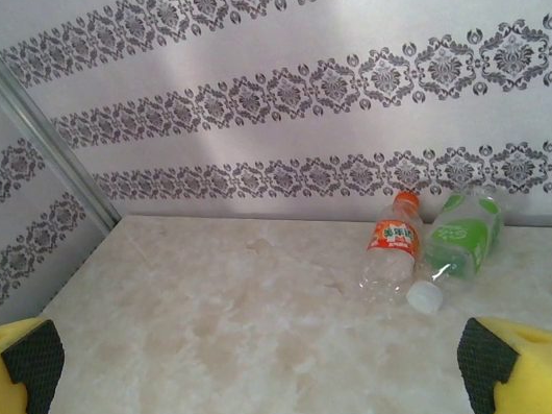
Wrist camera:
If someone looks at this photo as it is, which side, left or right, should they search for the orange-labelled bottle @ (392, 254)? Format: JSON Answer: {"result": "right"}
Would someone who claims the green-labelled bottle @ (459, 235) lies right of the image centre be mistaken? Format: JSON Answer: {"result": "no"}
